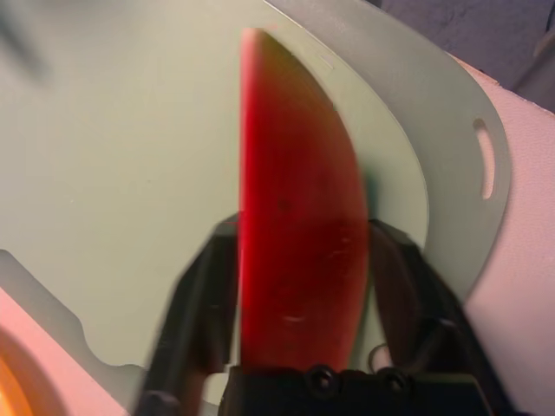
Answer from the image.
Of the watermelon wedge at (298, 208) and the point at (117, 118), the one with the larger depth is the point at (117, 118).
Seen from the camera, the point at (522, 373) lies at a depth of 5.0 inches.
Seen from the camera, the point at (492, 237) lies at a depth of 4.8 inches.
Between the point at (267, 100) and the point at (551, 361), the one that lies farther from the camera is the point at (551, 361).
The camera depth at the point at (423, 230) is 5.0 inches.
Relative to the camera, the point at (218, 276) sits at a depth of 3.7 inches.
The segment joining the watermelon wedge at (298, 208) and the point at (492, 237) has a length of 3.2 inches.
